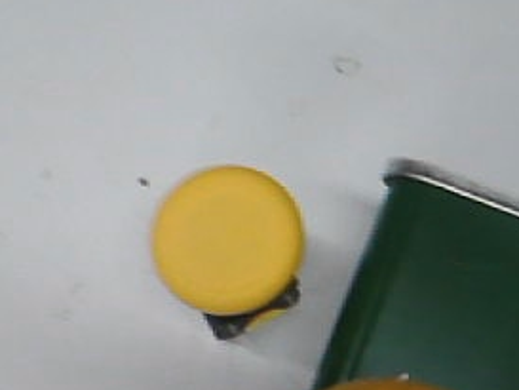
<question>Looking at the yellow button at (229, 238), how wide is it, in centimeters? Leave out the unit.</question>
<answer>3.8</answer>
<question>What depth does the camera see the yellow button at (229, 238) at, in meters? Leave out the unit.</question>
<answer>0.235</answer>
